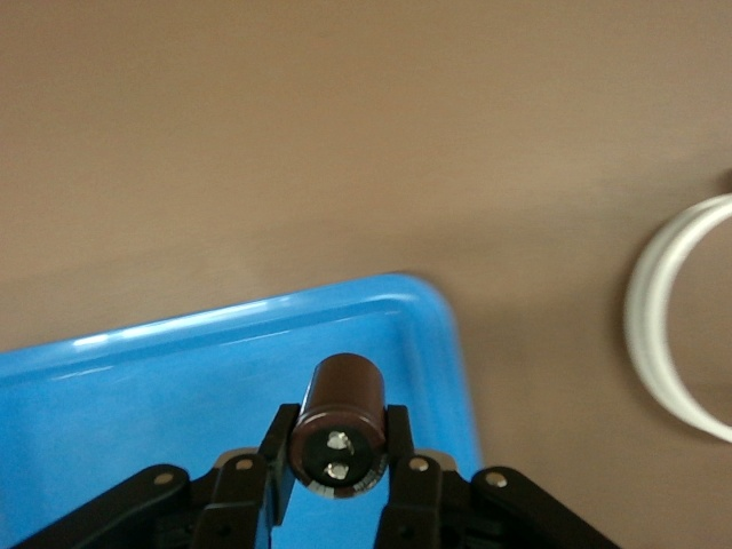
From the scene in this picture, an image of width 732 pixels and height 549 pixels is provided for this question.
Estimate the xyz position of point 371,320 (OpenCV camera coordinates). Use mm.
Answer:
(1, 27, 289)

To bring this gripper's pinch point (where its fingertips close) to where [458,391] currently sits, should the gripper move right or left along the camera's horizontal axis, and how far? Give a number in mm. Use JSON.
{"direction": "right", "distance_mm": 63}

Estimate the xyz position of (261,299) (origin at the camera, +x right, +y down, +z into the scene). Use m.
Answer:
(-0.064, 0.012, 0.262)

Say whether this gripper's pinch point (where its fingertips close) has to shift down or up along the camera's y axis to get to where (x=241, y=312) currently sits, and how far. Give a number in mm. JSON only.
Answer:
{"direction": "up", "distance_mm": 43}

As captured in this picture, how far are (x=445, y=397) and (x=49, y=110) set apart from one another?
31.0 centimetres

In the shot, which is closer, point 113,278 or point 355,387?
point 355,387

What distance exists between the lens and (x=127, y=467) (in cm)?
28.9

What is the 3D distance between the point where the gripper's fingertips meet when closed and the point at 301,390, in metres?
0.131

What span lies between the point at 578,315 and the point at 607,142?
0.116 meters

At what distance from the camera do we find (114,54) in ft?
0.930

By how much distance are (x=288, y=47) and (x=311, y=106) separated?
41mm

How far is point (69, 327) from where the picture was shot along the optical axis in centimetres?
28.7

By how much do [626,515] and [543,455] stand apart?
0.231ft

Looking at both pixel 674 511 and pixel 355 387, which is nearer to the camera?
pixel 355 387

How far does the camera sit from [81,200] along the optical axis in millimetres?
285

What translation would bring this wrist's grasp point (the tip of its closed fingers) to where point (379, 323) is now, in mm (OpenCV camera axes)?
(17, -34, 125)

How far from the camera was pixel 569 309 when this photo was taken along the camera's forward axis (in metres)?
0.294

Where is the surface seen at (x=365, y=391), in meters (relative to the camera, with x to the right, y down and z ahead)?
(-0.001, 0.038, 0.150)

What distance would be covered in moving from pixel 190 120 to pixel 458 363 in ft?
0.750

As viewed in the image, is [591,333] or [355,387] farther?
[591,333]

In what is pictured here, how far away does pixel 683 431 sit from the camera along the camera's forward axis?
29.7 cm

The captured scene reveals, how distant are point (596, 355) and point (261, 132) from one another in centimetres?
26.6

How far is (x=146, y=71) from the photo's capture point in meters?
0.284

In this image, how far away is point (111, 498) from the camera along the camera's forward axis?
0.102m

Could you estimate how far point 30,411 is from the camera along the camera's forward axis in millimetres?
287
